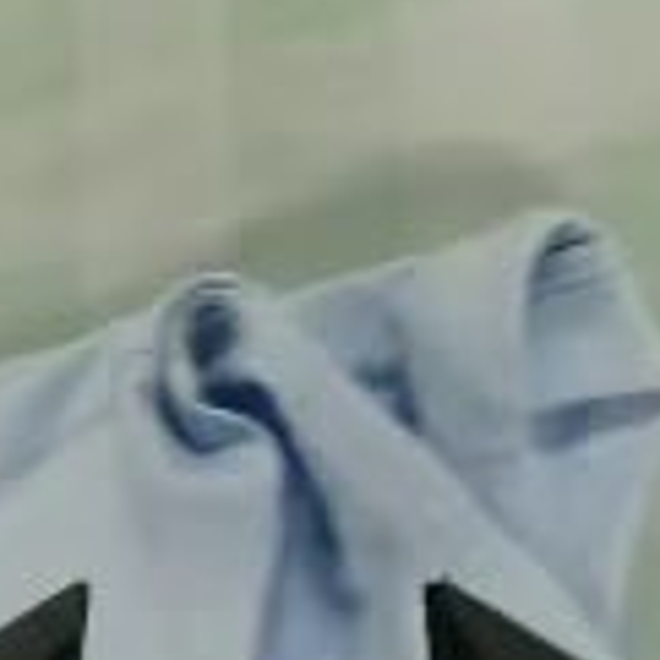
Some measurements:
Can you estimate how far pixel (2, 177) is from pixel (602, 139) in inches?

~5.6 inches

Give me the range from the camera to pixel (602, 139). Report lengths in inches.

~10.1 inches

the depth at pixel (444, 51) in inches?

~10.6 inches

What distance separates pixel (531, 166) from the camera in inches?

~10.2 inches

Along the viewing direction, how far away is pixel (259, 155) in inches?

~11.0 inches

Q: distance between pixel (95, 8) and pixel (531, 166) in inches?

~4.5 inches

What distance separates pixel (95, 8) from the camera in inches?

~11.8 inches

Can you tell me which is farther away, pixel (640, 40) or pixel (2, 177)?

pixel (2, 177)

